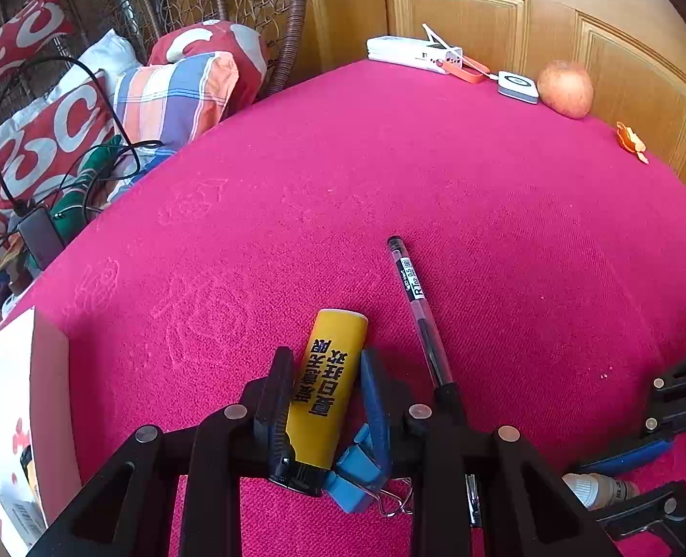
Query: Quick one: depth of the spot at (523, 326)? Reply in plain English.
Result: The spot at (523, 326) has a depth from the camera of 0.131 m.
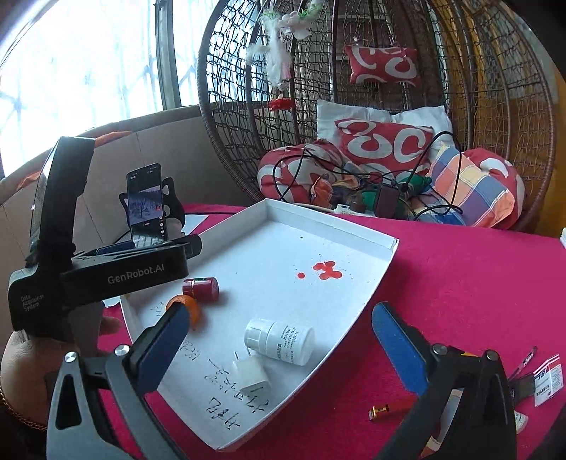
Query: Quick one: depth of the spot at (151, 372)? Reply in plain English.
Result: The spot at (151, 372) has a depth from the camera of 0.063 m.
